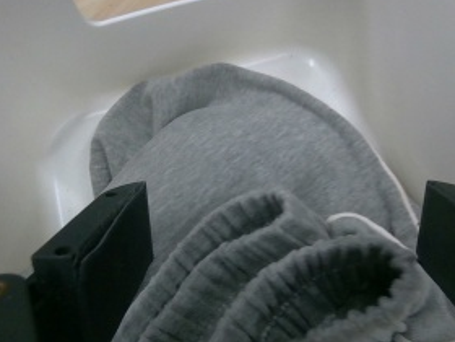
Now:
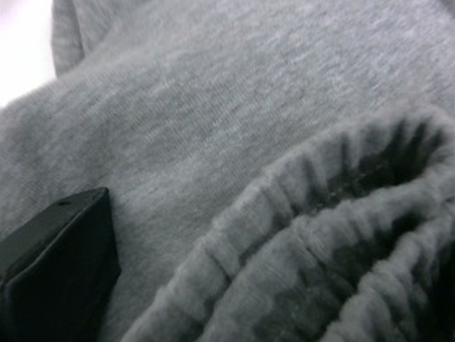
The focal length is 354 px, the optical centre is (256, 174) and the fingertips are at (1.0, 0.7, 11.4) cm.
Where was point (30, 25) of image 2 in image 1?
[72, 157]
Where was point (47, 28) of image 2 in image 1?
[87, 160]
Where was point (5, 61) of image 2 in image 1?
[59, 183]
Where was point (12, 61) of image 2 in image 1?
[63, 183]
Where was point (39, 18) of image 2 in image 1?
[78, 152]
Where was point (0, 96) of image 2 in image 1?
[59, 208]
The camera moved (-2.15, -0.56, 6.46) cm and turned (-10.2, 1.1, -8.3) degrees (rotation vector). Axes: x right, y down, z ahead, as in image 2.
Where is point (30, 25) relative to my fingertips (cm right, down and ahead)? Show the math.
Match in image 1: (72, 157)
Lens distortion: small
Corrected for the turn = (72, 157) rotated by (10.2, -1.1, 8.3) degrees = (66, 64)
Parallax in y = 64 - 25 = 39 px
Pixels from centre = 64 - 174 = -110 px
Depth = (focal length × move down - pixels from centre × move ahead) / parallax = (354 × (-0.56) - (-110) × 6.46) / 39 = (-198.24 - (-710.6)) / 39 = 512.36 / 39 = 13.1 cm
Right of the camera ≈ -8.5 cm
Down from the camera ≈ -5.6 cm
Offset = (right, down, depth) - fingertips = (-8.5, -5.6, 13.1) - (1.0, 0.7, 11.4) = (-9.5, -6.3, 1.7) cm
Between the fingers? no
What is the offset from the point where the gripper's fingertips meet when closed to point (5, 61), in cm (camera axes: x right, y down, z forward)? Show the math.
Match in image 1: (59, 183)
Lens distortion: small
Corrected for the turn = (59, 183) rotated by (10.2, -1.1, 8.3) degrees = (52, 89)
Parallax in x = 52 - 5 = 47 px
Pixels from centre = 52 - 256 = -204 px
Depth = (focal length × move right - pixels from centre × move ahead) / parallax = (354 × (-2.15) - (-204) × 6.46) / 47 = (-761.1 - (-1317.84)) / 47 = 556.74 / 47 = 11.8 cm
Right of the camera = (x - centre x) × depth / focal length = (5 - 256) × 11.8 / 354 = -8.4 cm
Down from the camera = (y - centre y) × depth / focal length = (61 - 174) × 11.8 / 354 = -3.8 cm
Offset = (right, down, depth) - fingertips = (-8.4, -3.8, 11.8) - (1.0, 0.7, 11.4) = (-9.4, -4.5, 0.4) cm
Between the fingers? no
